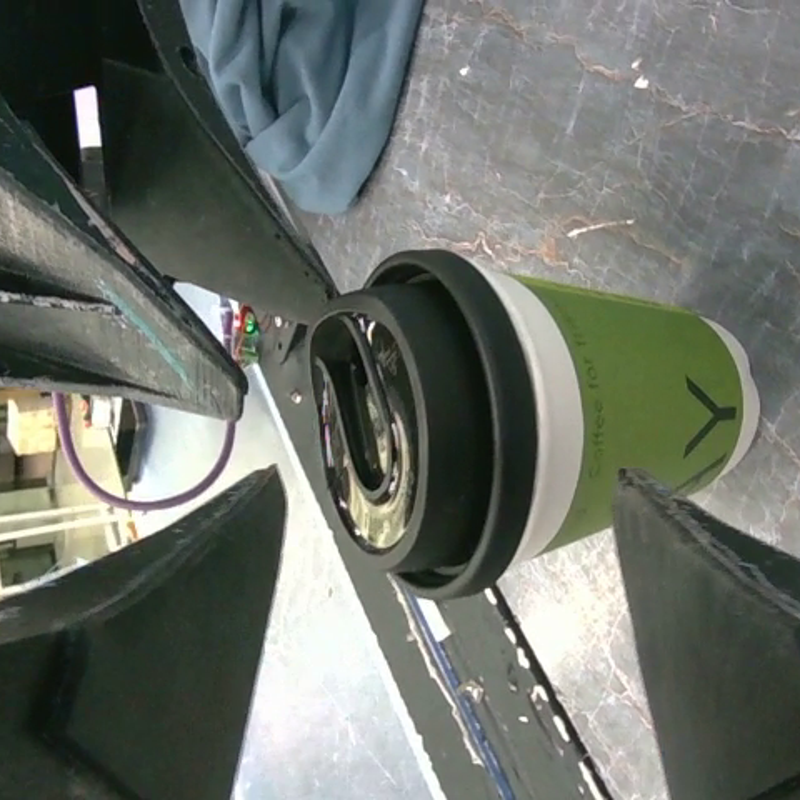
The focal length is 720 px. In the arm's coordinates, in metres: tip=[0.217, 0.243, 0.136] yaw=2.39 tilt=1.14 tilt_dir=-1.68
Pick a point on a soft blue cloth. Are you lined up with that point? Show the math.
Soft blue cloth: pixel (309, 57)
Where the gripper would land if lowered vertically: (514, 474)
Gap right in the image ≈ -0.233 m
Gap up in the image ≈ 0.181 m
Image right, in the arm's axes = (cos(yaw), sin(yaw)) = (cos(2.39), sin(2.39)) = (-0.731, 0.683)
Image up, in the arm's axes = (-sin(yaw), cos(yaw)) = (-0.683, -0.731)
Move = gap right × image right + gap up × image up = -0.233 × (-0.731, 0.683) + 0.181 × (-0.683, -0.731) = (0.047, -0.291) m
Target = tip + move = (0.217, 0.243) + (0.047, -0.291) = (0.264, -0.048) m
Distance to move = √(0.047² + (-0.291)²) = 0.295 m
Lined up (within 0.02 m)? 0.295 ≥ 0.02, so no
